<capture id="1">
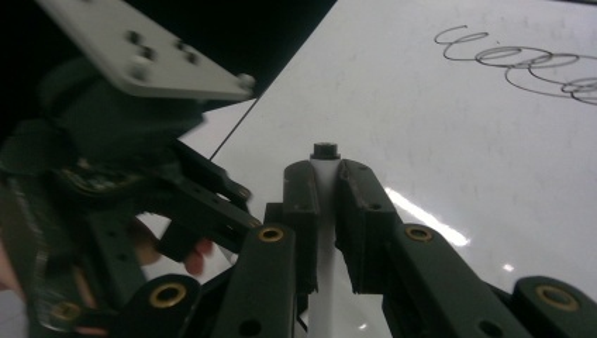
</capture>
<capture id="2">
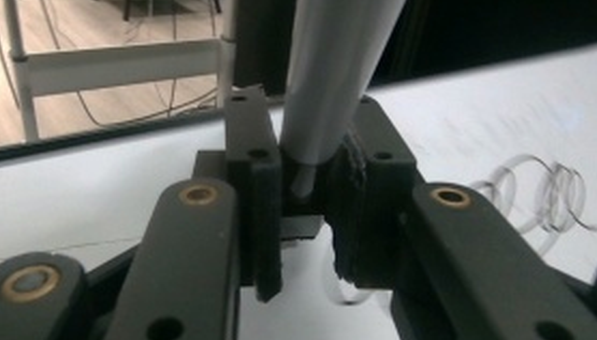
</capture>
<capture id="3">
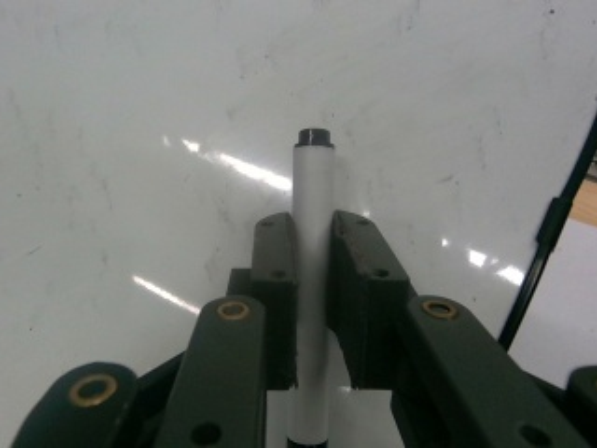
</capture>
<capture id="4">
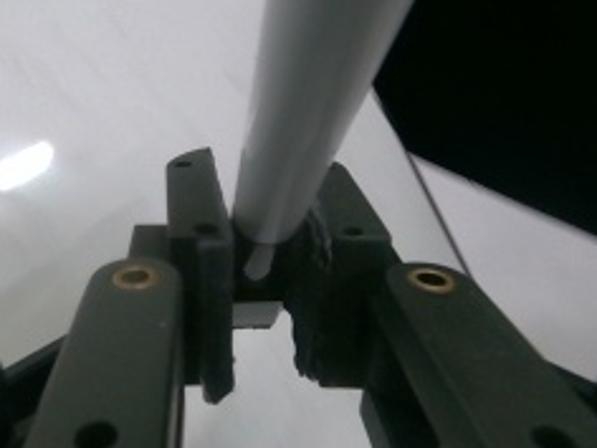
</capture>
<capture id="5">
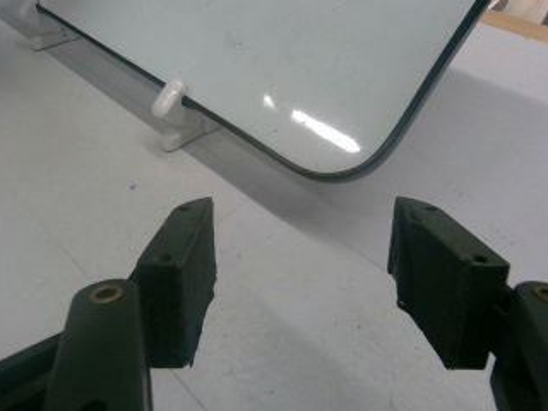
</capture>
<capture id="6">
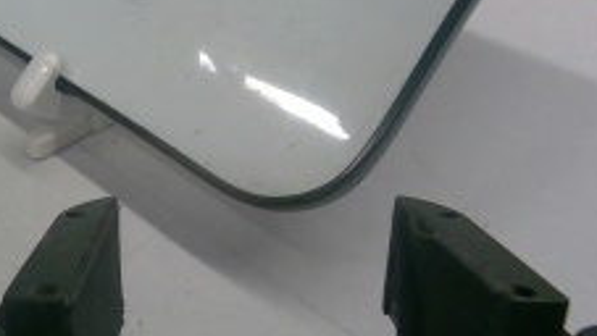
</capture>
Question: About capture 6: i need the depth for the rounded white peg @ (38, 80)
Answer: 18.6 cm from the camera.

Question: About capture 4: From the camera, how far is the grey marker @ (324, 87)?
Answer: Somewhere near 6.3 cm.

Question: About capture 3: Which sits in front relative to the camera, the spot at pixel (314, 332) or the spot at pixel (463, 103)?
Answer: The nearer one is the spot at pixel (314, 332).

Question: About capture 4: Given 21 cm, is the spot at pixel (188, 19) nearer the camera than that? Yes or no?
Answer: no

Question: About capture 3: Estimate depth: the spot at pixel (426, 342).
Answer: The spot at pixel (426, 342) sits about 6.2 cm away.

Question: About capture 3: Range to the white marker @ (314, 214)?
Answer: Maybe 9.3 cm.

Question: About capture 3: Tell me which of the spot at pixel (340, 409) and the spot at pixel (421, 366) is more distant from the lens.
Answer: The spot at pixel (340, 409) is farther.

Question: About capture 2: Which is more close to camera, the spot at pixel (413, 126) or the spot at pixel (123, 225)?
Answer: The closer one is the spot at pixel (123, 225).

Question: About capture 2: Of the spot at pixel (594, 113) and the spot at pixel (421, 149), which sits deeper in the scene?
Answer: The spot at pixel (594, 113) is farther.

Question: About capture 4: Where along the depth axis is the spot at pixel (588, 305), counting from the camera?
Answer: It's roughly 38.8 cm from the lens.

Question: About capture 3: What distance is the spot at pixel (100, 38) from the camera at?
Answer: 13.6 cm.

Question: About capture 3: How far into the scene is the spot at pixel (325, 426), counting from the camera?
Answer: I'd estimate 8.9 cm.

